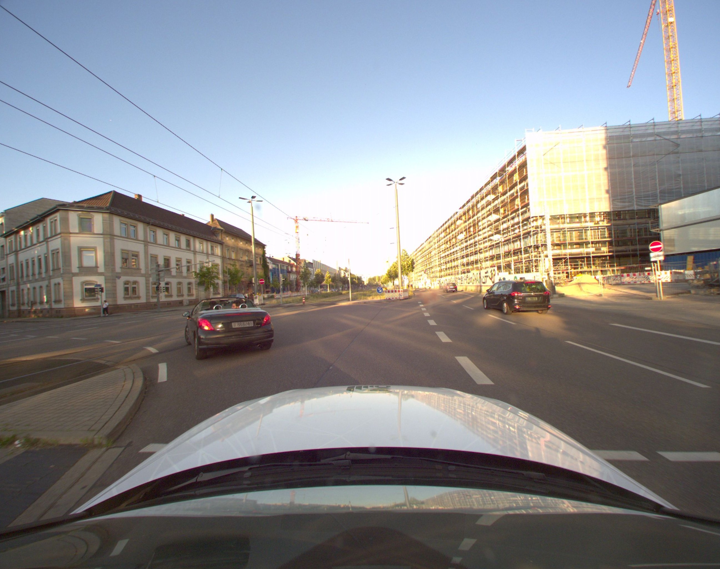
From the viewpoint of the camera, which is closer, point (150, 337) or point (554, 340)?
point (554, 340)

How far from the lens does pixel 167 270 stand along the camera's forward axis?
41.7m

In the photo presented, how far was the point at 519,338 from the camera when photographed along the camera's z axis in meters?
7.11

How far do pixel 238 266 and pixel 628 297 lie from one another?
64.1m

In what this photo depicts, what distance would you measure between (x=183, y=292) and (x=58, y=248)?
15.2m

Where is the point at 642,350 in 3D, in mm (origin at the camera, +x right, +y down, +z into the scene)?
(6007, 1375, 5606)

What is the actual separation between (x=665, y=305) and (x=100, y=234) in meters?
49.2

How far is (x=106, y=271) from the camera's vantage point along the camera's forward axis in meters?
32.1

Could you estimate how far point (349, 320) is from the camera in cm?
1217

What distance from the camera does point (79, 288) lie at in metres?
31.1

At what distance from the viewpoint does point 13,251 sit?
4060 cm

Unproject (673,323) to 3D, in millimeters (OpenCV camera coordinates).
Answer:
(10249, 1277, 8601)

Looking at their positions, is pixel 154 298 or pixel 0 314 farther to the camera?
pixel 0 314

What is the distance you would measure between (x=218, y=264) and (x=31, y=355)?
51.2 m

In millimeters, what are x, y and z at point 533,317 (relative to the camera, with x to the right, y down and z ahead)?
(7271, 1365, 11131)

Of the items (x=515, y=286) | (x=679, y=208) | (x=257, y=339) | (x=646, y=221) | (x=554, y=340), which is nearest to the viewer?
(x=257, y=339)

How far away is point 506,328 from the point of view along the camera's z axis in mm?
8744

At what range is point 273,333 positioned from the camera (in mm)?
6449

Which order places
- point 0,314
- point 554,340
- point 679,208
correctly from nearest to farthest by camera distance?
point 554,340, point 679,208, point 0,314

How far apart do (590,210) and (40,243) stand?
7199cm

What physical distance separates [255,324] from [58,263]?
41503 mm

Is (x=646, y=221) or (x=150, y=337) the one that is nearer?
(x=150, y=337)

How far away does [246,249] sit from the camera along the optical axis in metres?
66.0
